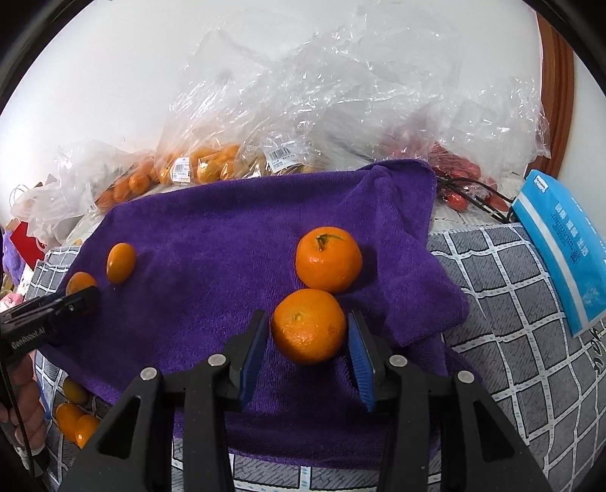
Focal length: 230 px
[request] How far is the surface at 175,367 away from the surface at 353,122?
(A) 539 mm (B) 256 mm
[reply] B
[request] Give me the range from the camera to the surface at 373,192.
(A) 258 mm (B) 182 mm
[reply] B
[request] Quick one: depth of the surface at 153,240?
(A) 124 mm (B) 215 mm
[reply] B
[request] depth from camera for the surface at 359,160
(A) 236 mm (B) 131 mm
[reply] A
[request] Depth of the surface at 353,122 from the viewer?
(A) 200 mm (B) 109 mm
[reply] A
[request] Quick one: how much further out is the surface at 144,169 than the surface at 414,205?
(A) 127 mm (B) 380 mm (C) 219 mm
[reply] A
[request] In the actual world, the surface at 414,205 is how far from the surface at 359,160?
(A) 22 mm (B) 82 mm (C) 158 mm (D) 43 mm
[reply] B
[request] Say the depth of the surface at 175,367.
(A) 61 mm (B) 123 mm
[reply] B
